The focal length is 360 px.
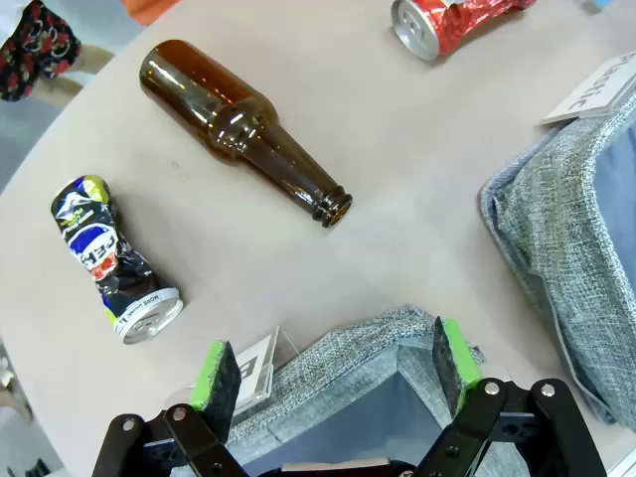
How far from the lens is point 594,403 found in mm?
187

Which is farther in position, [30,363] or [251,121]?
[30,363]

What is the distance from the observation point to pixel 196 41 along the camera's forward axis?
28.2 cm

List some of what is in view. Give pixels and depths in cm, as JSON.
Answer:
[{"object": "brown bottle", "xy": [244, 129], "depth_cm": 21.7}, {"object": "bench", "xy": [416, 179], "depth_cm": 24.2}, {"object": "crushed red can", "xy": [452, 23], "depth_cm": 20.6}, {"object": "black can", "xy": [112, 261], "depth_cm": 22.3}]

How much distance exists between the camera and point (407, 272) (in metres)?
0.24

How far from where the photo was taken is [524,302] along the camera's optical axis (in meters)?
0.22

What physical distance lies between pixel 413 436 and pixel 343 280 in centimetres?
12.0

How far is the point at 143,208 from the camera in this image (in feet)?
0.89

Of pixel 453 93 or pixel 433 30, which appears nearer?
pixel 433 30

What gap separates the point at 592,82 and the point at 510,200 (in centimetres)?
14.7

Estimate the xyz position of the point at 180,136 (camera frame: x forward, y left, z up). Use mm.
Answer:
(273, 115, 89)

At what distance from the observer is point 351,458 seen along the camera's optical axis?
0.22 metres

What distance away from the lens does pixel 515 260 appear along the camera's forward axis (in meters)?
0.22

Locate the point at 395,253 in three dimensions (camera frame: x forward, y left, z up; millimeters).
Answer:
(239, -51, -7)

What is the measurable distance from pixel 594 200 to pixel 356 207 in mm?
157

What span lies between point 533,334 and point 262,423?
19.8 centimetres

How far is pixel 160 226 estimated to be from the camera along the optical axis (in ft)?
0.88

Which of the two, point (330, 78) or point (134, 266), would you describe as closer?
point (134, 266)
